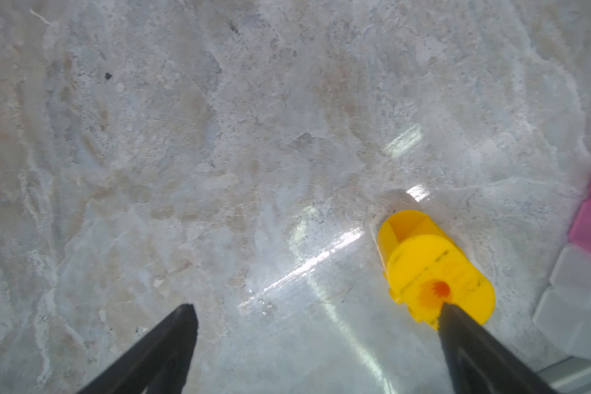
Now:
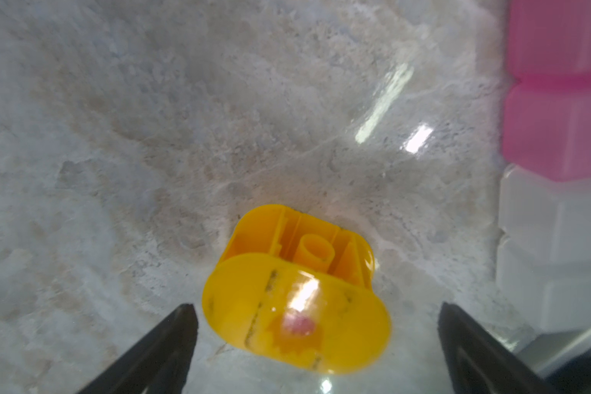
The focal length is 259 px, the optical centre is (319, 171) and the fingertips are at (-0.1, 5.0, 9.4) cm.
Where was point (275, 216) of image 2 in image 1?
[419, 220]
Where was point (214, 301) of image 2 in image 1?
[400, 256]
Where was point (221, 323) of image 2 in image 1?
[395, 272]
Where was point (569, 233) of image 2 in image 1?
out of view
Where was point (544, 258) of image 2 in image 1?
[581, 305]
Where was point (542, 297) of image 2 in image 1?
[573, 330]
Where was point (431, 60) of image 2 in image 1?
[551, 166]
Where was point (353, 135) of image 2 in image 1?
[489, 189]
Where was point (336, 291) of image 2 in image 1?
[474, 276]
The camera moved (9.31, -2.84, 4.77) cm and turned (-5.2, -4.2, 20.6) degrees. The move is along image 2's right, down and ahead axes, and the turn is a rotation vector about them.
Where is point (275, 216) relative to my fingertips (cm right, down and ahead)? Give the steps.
Match in image 1: (419, 220)
Lens distortion: small
Corrected for the turn = (419, 220) rotated by (5.2, 4.2, -20.6) degrees = (447, 155)
Disparity in x = 447 - 275 = 172 px
Pixels from centre = 447 - 319 = 128 px
Depth = (focal length × move right - pixels from centre × move ahead) / disparity = (259 × 9.31 - 128 × 4.77) / 172 = (2411.29 - 610.56) / 172 = 1800.73 / 172 = 10.5 cm
Right of the camera = (x - centre x) × depth / focal length = (275 - 319) × 10.5 / 259 = -1.8 cm
Down from the camera = (y - centre y) × depth / focal length = (216 - 171) × 10.5 / 259 = 1.8 cm
Offset = (right, down, depth) - fingertips = (-1.8, 1.8, 10.5) - (-0.1, 5.0, 9.4) = (-1.7, -3.2, 1.1) cm
Is that point where the fingertips would close? no
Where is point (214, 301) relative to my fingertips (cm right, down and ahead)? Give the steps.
Match in image 1: (400, 256)
Lens distortion: small
Corrected for the turn = (400, 256) rotated by (5.2, 4.2, -20.6) degrees = (440, 196)
Disparity in x = 440 - 214 = 226 px
Pixels from centre = 440 - 319 = 121 px
Depth = (focal length × move right - pixels from centre × move ahead) / disparity = (259 × 9.31 - 121 × 4.77) / 226 = (2411.29 - 577.17) / 226 = 1834.12 / 226 = 8.1 cm
Right of the camera ≈ -3.3 cm
Down from the camera ≈ 3.8 cm
Offset = (right, down, depth) - fingertips = (-3.3, 3.8, 8.1) - (-0.1, 5.0, 9.4) = (-3.2, -1.2, -1.3) cm
Is that point where the fingertips would close? maybe
